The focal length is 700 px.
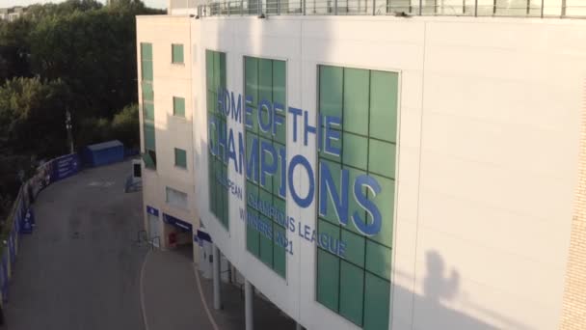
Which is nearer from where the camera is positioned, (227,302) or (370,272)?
(370,272)

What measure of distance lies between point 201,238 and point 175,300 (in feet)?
13.7

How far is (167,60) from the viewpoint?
38531 mm

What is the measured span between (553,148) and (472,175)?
77.8 inches

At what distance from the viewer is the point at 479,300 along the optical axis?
15.6 meters

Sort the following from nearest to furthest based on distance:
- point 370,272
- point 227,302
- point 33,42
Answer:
point 370,272 → point 227,302 → point 33,42

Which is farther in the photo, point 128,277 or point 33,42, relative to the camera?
point 33,42

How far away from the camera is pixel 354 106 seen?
1781 centimetres

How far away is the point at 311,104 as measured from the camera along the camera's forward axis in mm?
19375

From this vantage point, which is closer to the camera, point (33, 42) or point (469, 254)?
point (469, 254)

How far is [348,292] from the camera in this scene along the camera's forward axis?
19375 millimetres

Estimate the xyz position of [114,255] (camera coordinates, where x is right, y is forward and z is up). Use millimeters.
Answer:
(-10374, 40375, -5229)

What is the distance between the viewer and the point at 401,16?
1628 centimetres

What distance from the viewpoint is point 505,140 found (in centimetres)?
1449

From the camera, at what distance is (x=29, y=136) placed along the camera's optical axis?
65.1 m

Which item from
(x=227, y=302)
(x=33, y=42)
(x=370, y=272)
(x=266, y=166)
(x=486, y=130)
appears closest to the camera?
(x=486, y=130)

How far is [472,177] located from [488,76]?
222 centimetres

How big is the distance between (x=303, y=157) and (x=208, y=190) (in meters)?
11.0

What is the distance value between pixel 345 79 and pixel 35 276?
2539cm

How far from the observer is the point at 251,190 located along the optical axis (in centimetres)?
2391

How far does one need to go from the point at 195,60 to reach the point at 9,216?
1860cm

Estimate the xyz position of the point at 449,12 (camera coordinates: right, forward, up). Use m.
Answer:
(3.69, 16.38, 3.60)

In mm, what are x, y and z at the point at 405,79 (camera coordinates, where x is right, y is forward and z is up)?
(2627, 16281, 1996)
